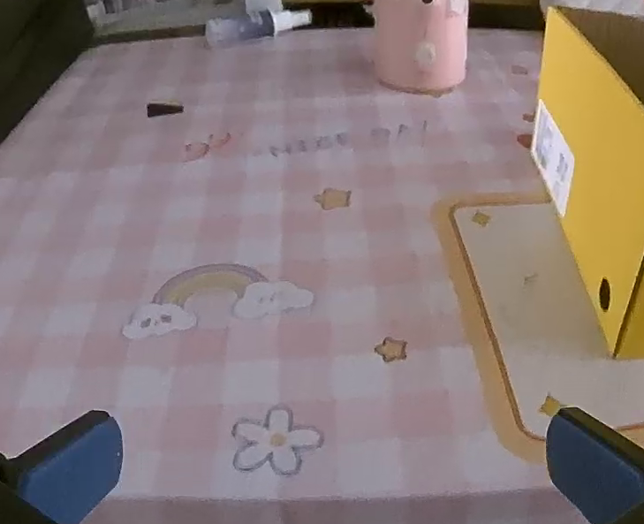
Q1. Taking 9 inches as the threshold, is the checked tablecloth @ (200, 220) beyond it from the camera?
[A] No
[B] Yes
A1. [B]

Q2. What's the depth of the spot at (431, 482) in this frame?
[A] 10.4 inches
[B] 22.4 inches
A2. [A]

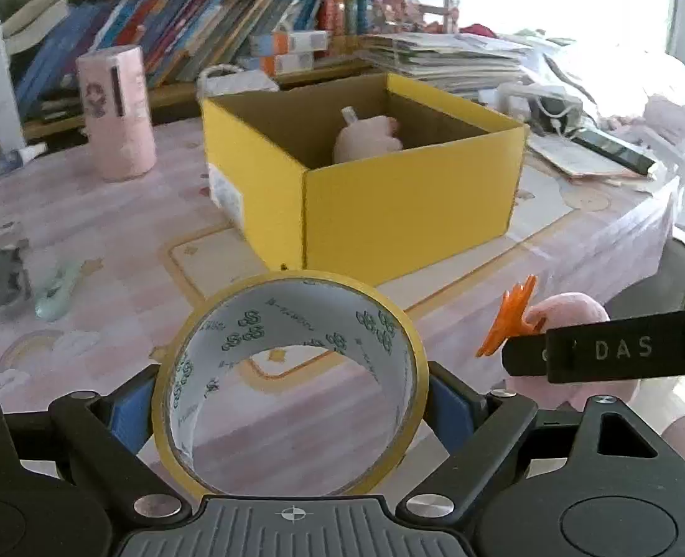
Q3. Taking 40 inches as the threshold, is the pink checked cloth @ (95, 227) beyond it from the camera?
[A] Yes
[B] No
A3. [B]

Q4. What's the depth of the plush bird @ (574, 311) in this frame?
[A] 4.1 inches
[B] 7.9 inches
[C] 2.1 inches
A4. [B]

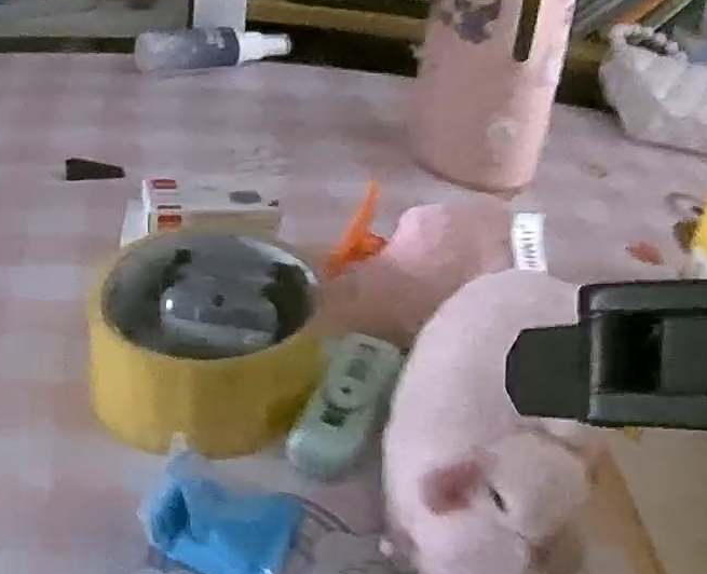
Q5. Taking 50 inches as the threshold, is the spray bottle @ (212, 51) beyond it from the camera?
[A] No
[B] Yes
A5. [A]

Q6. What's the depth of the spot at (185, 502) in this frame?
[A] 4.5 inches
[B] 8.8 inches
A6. [B]

